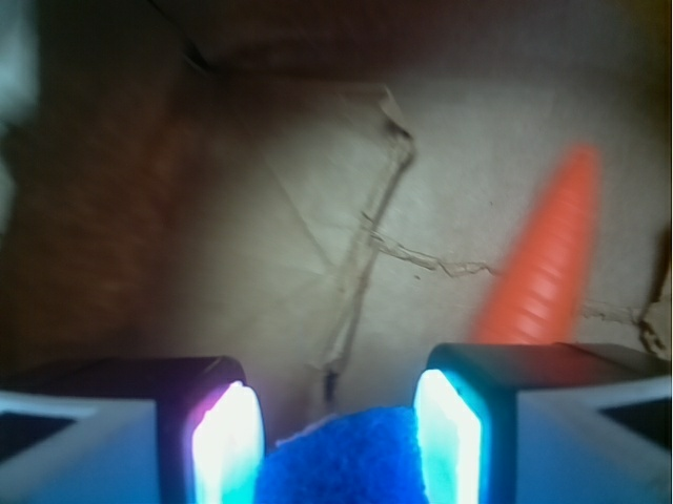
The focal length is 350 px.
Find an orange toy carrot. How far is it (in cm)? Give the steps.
Location: (542, 263)
Edge pixels: (518, 237), (586, 270)
Size in the image = sqrt((586 - 518)^2 + (270 - 237)^2) = 76 px
Actual size: about 2.6 cm
Depth = focal length * actual size / size in the image = 350 * 2.6 / 76 = 12.0 cm
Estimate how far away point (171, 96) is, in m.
0.136
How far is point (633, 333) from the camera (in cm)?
11.2
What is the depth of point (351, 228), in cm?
13.8
